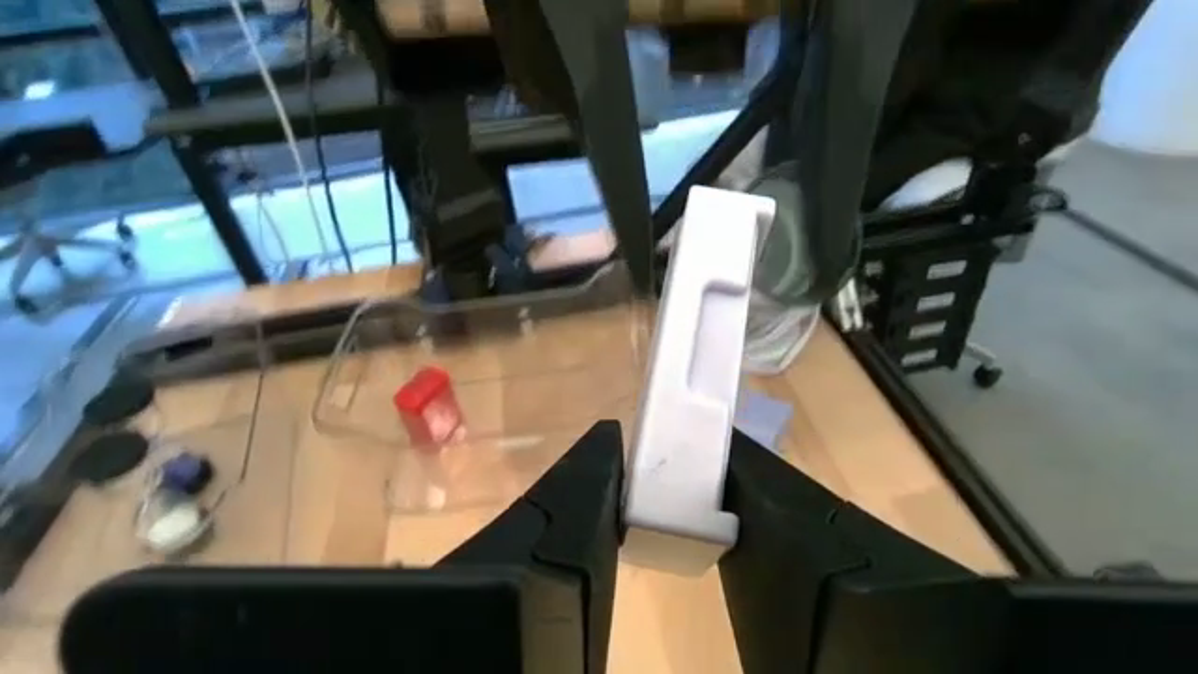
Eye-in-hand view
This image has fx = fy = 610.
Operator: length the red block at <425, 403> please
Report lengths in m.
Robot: roughly 0.064 metres
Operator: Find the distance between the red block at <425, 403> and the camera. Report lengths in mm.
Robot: roughly 497 millimetres
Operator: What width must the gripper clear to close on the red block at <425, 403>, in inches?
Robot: roughly 1.8 inches
